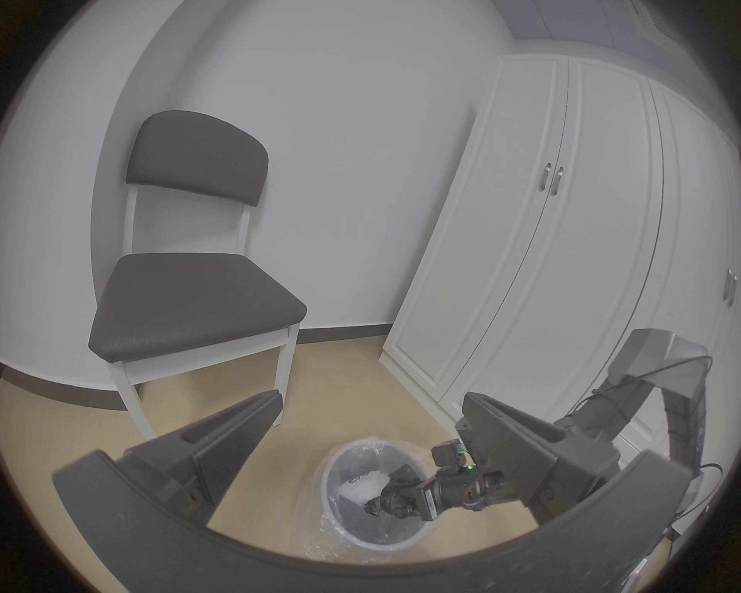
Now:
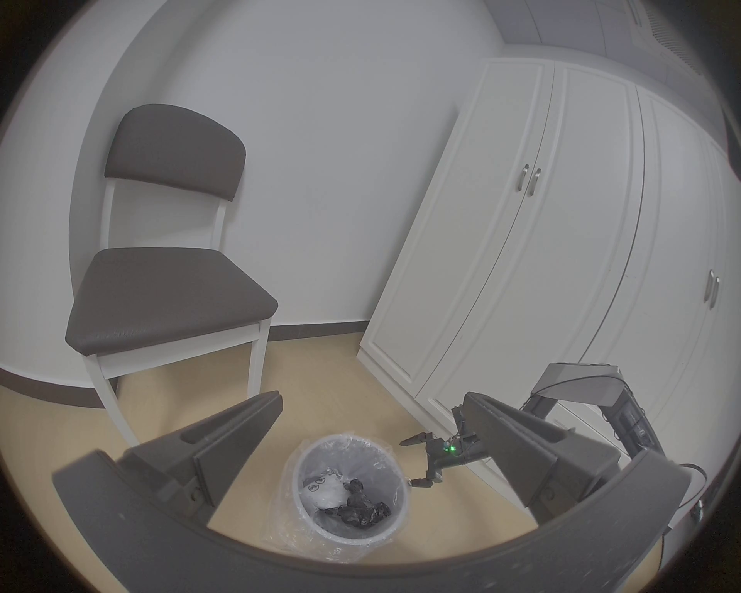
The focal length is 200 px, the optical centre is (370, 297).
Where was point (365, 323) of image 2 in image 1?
[388, 326]
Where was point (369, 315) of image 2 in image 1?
[393, 319]
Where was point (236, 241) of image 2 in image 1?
[261, 246]
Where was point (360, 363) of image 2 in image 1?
[383, 367]
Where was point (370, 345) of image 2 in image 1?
[393, 348]
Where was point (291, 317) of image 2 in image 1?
[315, 321]
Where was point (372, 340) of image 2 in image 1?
[395, 344]
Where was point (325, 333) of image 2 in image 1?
[347, 336]
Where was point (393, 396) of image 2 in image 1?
[416, 400]
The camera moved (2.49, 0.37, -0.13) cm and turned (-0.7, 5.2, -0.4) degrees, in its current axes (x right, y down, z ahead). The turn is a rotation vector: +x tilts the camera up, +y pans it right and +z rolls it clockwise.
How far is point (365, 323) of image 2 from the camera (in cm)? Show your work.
Same point in image 1: (388, 326)
Lens distortion: small
Corrected for the turn = (388, 326) rotated by (0.7, -5.2, 0.4) degrees = (370, 323)
Shift in x = 370 - 365 = 5 px, too small to triangulate
Depth ~ 133.5 cm
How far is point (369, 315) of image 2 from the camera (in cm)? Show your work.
Same point in image 1: (393, 319)
Lens distortion: small
Corrected for the turn = (393, 319) rotated by (0.7, -5.2, 0.4) degrees = (375, 316)
Shift in x = 375 - 369 = 6 px, too small to triangulate
Depth ~ 132.3 cm
